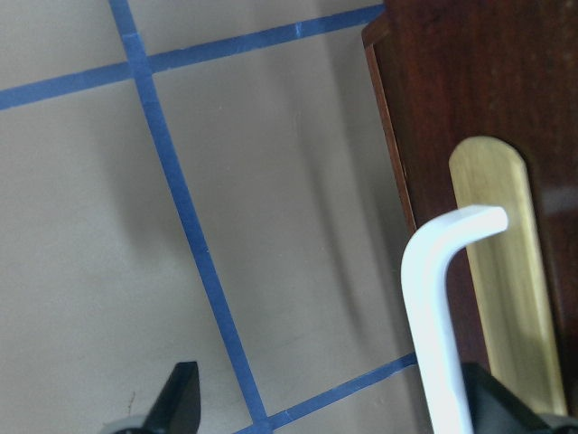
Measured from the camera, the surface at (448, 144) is one hundred fifty-nine millimetres away.
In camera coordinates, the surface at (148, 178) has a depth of two hundred forty-nine millimetres.
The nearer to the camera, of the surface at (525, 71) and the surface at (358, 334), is the surface at (525, 71).
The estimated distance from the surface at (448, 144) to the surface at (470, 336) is seventy-nine millimetres.
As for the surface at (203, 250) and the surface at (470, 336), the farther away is the surface at (203, 250).
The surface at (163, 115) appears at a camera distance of two hundred forty-eight millimetres.
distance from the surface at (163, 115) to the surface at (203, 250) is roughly eighty-five millimetres
